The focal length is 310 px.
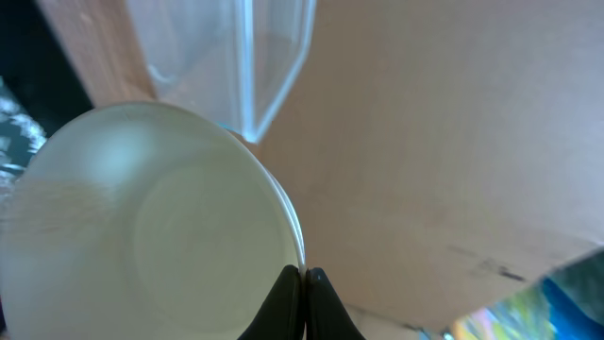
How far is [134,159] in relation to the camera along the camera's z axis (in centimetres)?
12.8

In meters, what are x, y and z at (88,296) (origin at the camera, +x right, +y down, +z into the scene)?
(-0.088, 0.052, 0.125)

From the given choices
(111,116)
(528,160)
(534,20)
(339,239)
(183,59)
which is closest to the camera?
(111,116)

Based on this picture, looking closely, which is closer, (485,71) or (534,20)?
(534,20)

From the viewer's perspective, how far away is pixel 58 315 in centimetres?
11.7

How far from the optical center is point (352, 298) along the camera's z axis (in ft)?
4.192

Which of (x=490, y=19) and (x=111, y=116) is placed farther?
(x=490, y=19)

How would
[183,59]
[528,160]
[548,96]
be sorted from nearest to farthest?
[183,59]
[548,96]
[528,160]

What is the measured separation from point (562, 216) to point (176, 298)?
78.5 cm

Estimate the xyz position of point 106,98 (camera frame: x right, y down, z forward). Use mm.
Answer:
(-145, -53, 224)

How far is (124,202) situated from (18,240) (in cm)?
3.6

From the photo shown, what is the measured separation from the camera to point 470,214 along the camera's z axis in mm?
707

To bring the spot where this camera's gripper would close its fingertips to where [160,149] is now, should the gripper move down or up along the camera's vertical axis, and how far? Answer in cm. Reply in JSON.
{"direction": "up", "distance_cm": 4.3}

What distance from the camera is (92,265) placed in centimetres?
12.9

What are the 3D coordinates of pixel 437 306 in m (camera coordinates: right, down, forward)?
(0.487, 0.489, 1.099)

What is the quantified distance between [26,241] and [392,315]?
138.9 centimetres

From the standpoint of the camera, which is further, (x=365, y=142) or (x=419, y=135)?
(x=365, y=142)

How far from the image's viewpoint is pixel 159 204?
13.6 cm

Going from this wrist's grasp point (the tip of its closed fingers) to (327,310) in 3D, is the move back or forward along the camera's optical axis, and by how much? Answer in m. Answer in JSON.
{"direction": "back", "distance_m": 0.030}

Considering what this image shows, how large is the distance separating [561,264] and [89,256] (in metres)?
0.974

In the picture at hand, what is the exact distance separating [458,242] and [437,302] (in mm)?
408

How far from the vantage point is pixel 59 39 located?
0.178 m

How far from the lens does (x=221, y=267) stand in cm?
13.0

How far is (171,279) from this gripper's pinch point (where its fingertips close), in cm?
6.9

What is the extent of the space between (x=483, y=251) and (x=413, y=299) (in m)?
0.418

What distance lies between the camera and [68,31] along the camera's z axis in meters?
0.182

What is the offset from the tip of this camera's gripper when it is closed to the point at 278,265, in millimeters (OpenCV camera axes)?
(-9, 6, 32)
